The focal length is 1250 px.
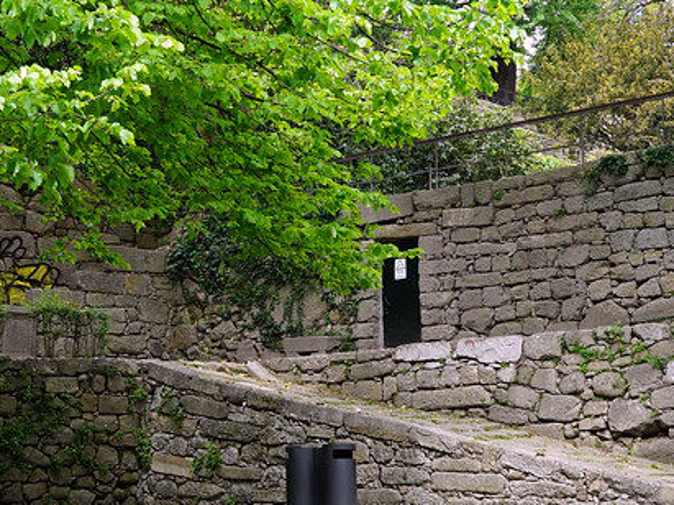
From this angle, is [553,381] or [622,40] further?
[622,40]

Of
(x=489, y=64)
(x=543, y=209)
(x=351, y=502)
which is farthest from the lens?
(x=543, y=209)

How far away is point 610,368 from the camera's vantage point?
12586 mm

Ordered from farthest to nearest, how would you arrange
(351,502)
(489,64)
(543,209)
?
(543,209), (351,502), (489,64)

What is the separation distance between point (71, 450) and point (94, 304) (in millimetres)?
5558

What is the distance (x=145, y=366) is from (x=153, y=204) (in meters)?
5.26

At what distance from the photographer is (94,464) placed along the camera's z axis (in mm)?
13966

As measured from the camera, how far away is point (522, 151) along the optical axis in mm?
16928

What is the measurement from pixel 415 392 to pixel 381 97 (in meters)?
6.14

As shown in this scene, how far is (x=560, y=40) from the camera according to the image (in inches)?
776

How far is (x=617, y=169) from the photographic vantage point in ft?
49.7

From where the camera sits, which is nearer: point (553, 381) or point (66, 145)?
point (66, 145)

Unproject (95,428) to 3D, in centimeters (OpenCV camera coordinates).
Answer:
(-270, 196, 1401)

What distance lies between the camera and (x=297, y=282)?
1674 centimetres

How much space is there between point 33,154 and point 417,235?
960 centimetres

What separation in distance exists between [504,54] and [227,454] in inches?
237

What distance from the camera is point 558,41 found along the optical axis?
65.0 feet

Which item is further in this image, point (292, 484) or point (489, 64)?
point (292, 484)

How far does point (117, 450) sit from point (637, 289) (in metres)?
6.32

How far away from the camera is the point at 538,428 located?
12981 millimetres

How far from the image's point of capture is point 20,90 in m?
6.68

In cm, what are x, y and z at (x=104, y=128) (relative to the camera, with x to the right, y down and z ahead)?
(-136, -72, 723)

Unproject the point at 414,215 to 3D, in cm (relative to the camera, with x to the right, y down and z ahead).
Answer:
(103, -50, 1686)
